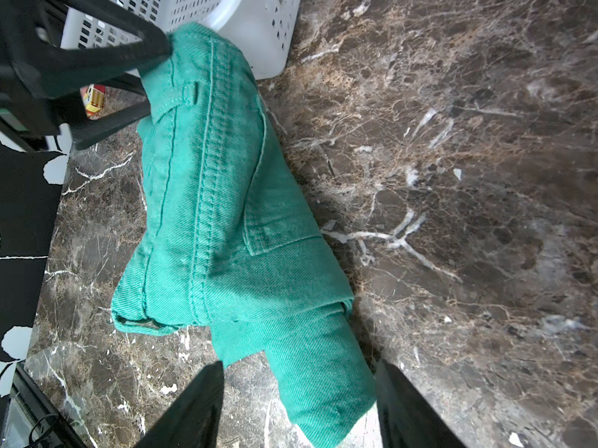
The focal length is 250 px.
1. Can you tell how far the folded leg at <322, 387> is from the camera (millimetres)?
154 millimetres
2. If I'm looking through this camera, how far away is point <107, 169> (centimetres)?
43.4 centimetres
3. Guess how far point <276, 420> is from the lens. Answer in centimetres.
21.9 centimetres
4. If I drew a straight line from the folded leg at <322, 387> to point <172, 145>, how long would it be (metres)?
0.174 metres
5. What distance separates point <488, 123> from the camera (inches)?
7.0 inches
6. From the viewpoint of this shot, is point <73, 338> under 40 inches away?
Yes
